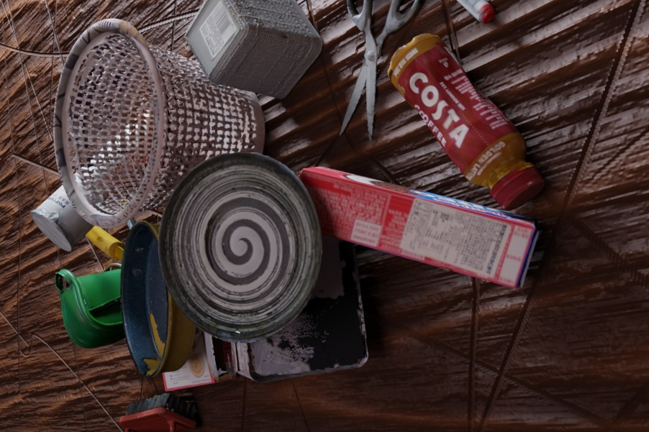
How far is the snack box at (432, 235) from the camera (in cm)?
59.0
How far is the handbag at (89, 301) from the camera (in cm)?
98.2
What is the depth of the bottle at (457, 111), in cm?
58.3
